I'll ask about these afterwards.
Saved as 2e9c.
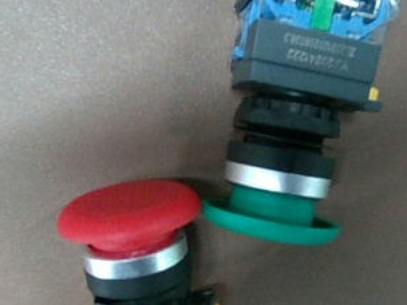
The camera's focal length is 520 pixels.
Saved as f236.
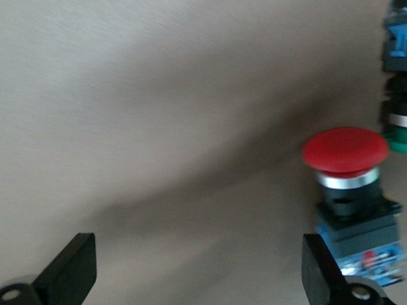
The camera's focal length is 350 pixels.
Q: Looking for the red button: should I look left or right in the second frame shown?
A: Right
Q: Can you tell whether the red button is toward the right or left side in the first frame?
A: Left
